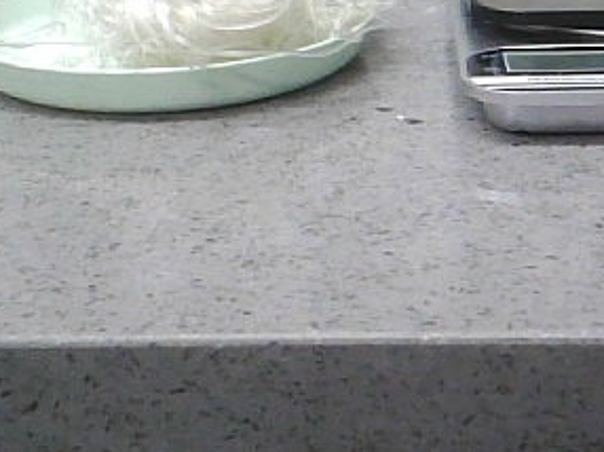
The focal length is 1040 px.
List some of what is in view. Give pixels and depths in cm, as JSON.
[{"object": "black silver kitchen scale", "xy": [569, 34], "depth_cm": 42.0}]
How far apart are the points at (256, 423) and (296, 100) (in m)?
0.182
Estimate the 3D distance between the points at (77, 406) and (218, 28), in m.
0.166
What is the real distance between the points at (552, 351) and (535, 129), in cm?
12.9
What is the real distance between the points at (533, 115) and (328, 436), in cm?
14.6
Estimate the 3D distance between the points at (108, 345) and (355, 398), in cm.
6.3
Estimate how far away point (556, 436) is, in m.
0.268
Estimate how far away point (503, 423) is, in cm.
26.7
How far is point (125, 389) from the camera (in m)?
0.262
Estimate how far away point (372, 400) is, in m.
0.264
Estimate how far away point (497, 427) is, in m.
0.267
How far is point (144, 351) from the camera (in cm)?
25.9
